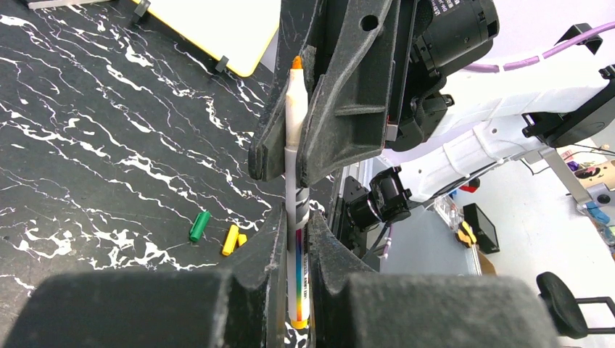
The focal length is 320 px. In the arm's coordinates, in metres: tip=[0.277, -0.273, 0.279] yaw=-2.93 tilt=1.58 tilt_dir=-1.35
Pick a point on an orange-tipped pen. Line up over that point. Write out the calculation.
Orange-tipped pen: at (294, 138)
Where the gripper would land: (127, 328)
Gap right in the image ≈ -0.031 m (measured in the arm's xy plane; from this camera angle, the point appears right of the landing spot)
Gap up in the image ≈ 0.002 m
Image right, in the arm's axes = (cos(yaw), sin(yaw)) = (cos(-2.93), sin(-2.93)) = (-0.978, -0.210)
Image up, in the arm's axes = (-sin(yaw), cos(yaw)) = (0.210, -0.978)
Move = gap right × image right + gap up × image up = -0.031 × (-0.978, -0.210) + 0.002 × (0.210, -0.978) = (0.031, 0.005) m
New position = tip + move = (0.277, -0.273) + (0.031, 0.005) = (0.308, -0.268) m
Distance to move = √(0.031² + 0.005²) = 0.031 m
Lined up already (within 0.02 m)? 0.031 ≥ 0.02, so no
